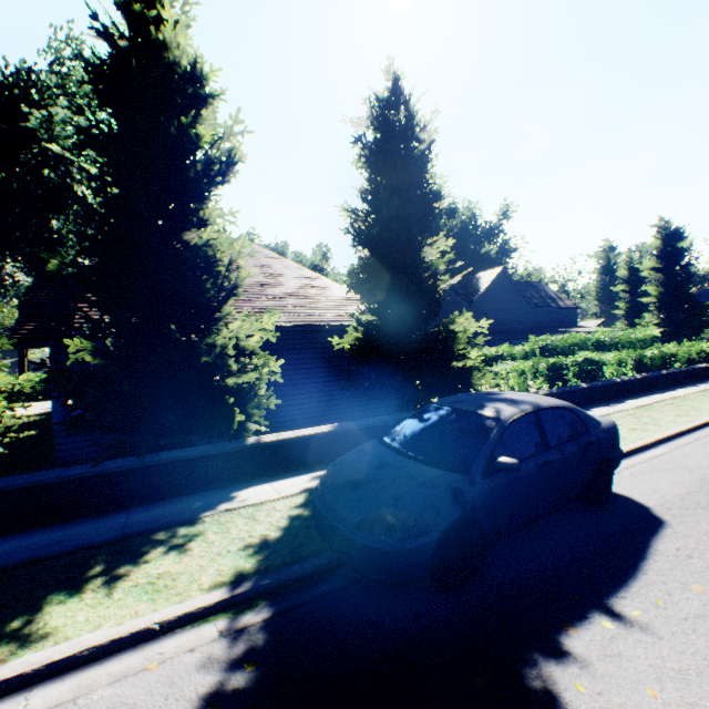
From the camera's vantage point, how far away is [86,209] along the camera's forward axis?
23.6 ft

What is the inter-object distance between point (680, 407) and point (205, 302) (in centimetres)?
1454

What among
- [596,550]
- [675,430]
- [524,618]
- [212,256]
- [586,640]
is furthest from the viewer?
[675,430]

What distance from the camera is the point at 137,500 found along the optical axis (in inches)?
240

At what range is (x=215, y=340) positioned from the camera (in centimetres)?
748

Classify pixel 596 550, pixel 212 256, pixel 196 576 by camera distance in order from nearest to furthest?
pixel 196 576 < pixel 596 550 < pixel 212 256

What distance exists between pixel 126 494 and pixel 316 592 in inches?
165

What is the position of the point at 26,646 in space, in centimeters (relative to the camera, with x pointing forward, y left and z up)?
(303, 280, -249)

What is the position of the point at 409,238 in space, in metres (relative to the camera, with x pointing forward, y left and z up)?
(9.81, -1.52, 3.20)

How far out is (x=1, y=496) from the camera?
208 inches

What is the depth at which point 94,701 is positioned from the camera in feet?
8.57

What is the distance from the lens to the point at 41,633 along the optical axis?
3.17m

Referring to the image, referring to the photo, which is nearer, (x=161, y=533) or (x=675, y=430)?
(x=161, y=533)

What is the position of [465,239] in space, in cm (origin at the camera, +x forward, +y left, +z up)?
(5644, -1772, 1825)

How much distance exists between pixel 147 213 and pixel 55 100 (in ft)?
25.0

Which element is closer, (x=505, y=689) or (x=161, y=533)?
(x=505, y=689)

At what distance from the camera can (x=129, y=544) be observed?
4656 mm

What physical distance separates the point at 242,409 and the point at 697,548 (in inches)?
279

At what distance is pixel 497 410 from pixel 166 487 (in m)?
5.73

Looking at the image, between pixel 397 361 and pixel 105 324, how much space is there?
723 centimetres

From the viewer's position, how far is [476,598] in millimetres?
3443

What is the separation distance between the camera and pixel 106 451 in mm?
6148
